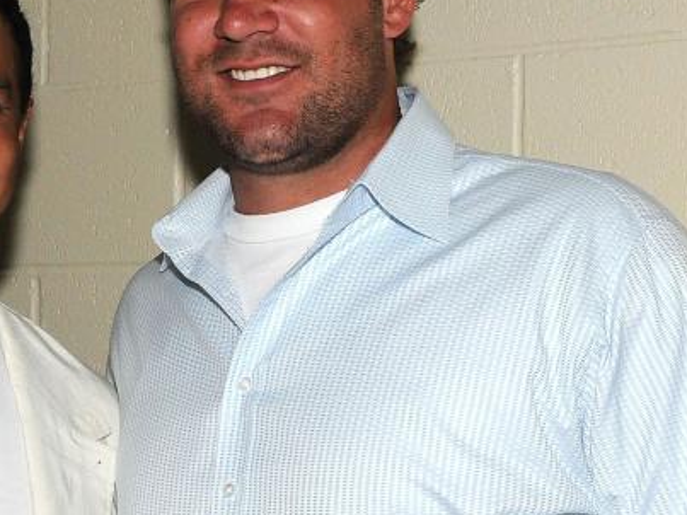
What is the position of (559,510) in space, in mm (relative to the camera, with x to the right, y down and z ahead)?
(214, 252, 1608)

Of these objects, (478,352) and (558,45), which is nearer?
(478,352)

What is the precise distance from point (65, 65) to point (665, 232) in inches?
46.8

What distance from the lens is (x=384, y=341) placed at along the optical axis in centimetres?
167

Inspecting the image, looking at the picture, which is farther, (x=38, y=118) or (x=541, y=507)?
(x=38, y=118)

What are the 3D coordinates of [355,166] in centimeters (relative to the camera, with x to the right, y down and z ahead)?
(1, -11, 187)

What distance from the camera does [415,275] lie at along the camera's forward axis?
1.70 meters

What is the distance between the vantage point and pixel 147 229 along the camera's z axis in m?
2.41

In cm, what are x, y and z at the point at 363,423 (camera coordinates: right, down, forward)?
(2, 17, 163)

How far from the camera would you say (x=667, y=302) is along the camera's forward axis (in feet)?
5.18

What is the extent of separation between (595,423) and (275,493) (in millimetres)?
331

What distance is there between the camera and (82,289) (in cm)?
248

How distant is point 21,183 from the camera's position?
2534mm

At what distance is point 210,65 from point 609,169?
54 centimetres

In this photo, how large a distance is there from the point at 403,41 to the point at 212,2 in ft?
1.48

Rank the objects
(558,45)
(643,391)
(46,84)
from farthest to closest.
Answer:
(46,84) → (558,45) → (643,391)

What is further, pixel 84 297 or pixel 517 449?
pixel 84 297

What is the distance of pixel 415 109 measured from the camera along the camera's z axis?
185cm

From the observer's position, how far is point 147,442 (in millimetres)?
1853

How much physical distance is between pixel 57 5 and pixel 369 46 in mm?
821

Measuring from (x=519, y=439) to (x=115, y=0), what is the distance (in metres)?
1.15

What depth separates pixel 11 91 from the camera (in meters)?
1.93

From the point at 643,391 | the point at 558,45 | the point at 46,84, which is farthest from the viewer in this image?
the point at 46,84
